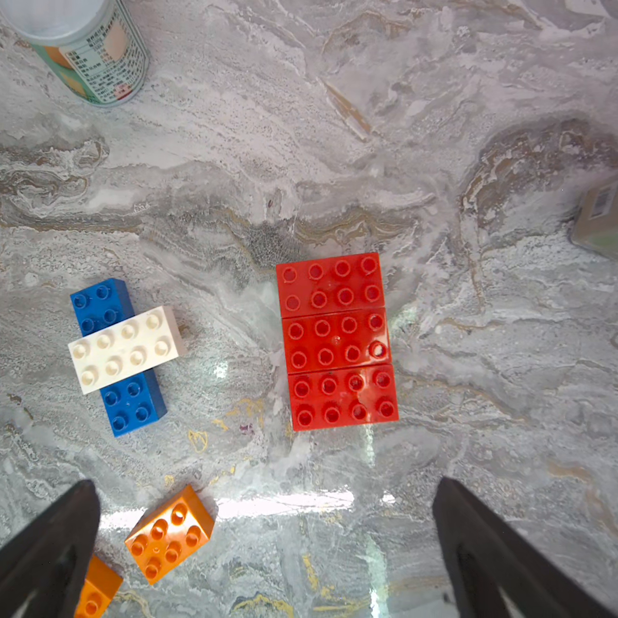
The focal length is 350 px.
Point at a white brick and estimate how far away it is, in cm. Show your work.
Position in the image: (126, 348)
Edge pixels: (75, 369), (177, 328)
Apparent span = sqrt((177 - 75)**2 + (369 - 328)**2) = 110 px
True span ~ 6.6 cm
Depth = focal length * true span / apparent span = 350 * 6.6 / 110 = 21.0 cm
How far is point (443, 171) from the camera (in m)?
0.25
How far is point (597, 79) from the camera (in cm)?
25.3
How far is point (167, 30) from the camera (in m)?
0.27
